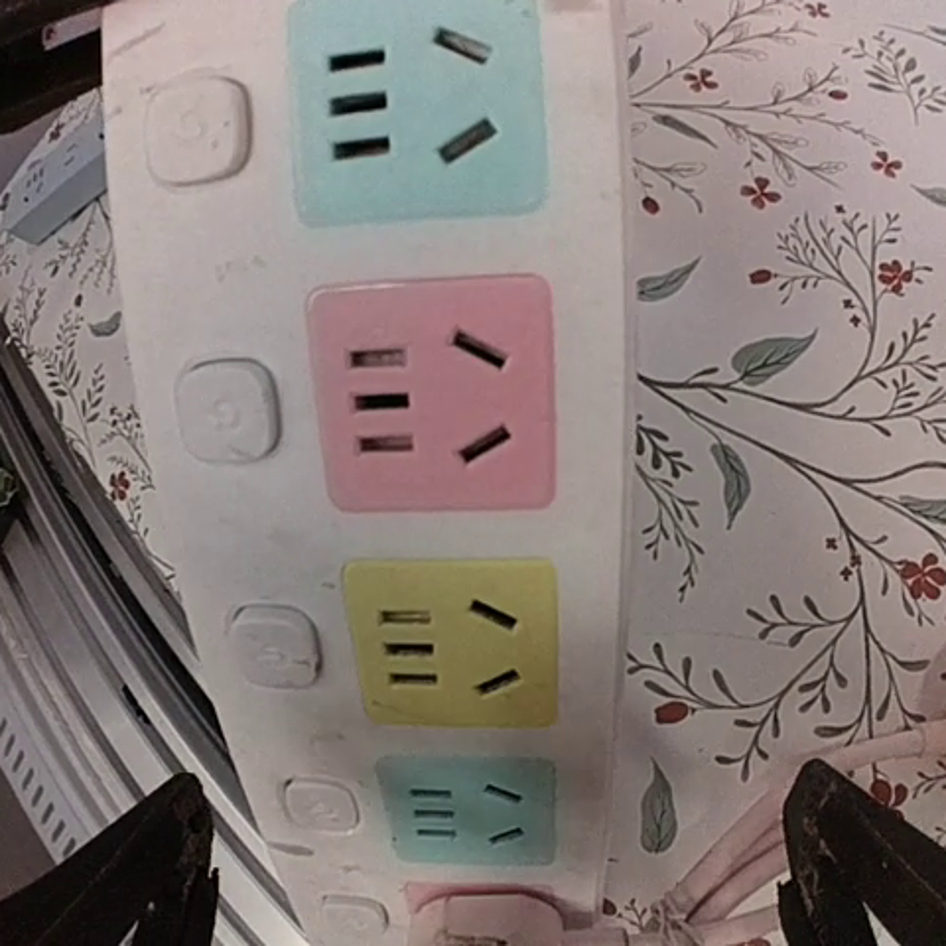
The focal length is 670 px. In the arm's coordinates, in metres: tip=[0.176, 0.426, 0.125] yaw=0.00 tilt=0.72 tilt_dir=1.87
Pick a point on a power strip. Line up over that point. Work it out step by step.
Power strip: pixel (371, 231)
Spot straight below the gripper: (530, 784)
Gap right in the image ≈ -0.007 m
Gap up in the image ≈ 0.080 m
Image right, in the arm's axes = (cos(yaw), sin(yaw)) = (cos(0.00), sin(0.00)) = (1.000, 0.000)
Image up, in the arm's axes = (-sin(yaw), cos(yaw)) = (0.000, 1.000)
Move = gap right × image right + gap up × image up = -0.007 × (1.000, 0.000) + 0.080 × (0.000, 1.000) = (-0.007, 0.080) m
Target = tip + move = (0.176, 0.426) + (-0.007, 0.080) = (0.169, 0.506) m
Length of the move = √((-0.007)² + 0.080²) = 0.080 m
Lined up before the move (within 0.02 m)? 0.080 ≥ 0.02, so no
